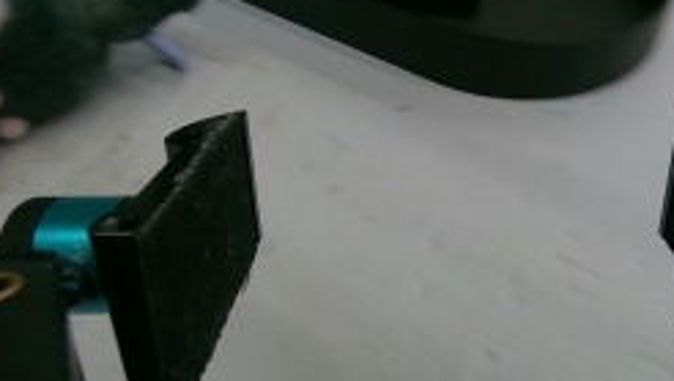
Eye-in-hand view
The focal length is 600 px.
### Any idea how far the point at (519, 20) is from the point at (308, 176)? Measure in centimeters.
13.6 centimeters

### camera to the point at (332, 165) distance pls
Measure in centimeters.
22.6 centimeters

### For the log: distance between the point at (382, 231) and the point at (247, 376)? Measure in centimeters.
6.4 centimeters

